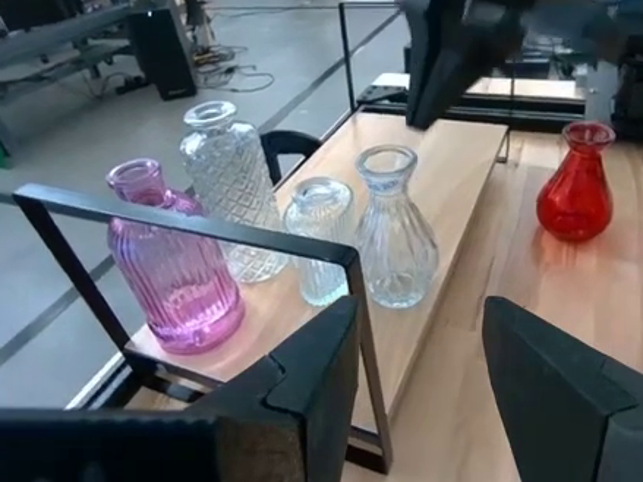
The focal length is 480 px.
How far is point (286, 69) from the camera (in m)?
3.560
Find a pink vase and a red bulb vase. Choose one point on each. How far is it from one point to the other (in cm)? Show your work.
Pink vase: pixel (177, 267), depth ~ 29.3 cm
Red bulb vase: pixel (576, 188), depth ~ 42.7 cm
Gap across the image ~ 30.7 cm
Depth gap = 42.7 - 29.3 = 13.4 cm
Distance = sqrt(gap across the image**2 + depth gap**2) = sqrt(30.7**2 + 13.4**2) = 33.5 cm
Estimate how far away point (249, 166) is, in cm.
33.2
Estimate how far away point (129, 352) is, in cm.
33.2
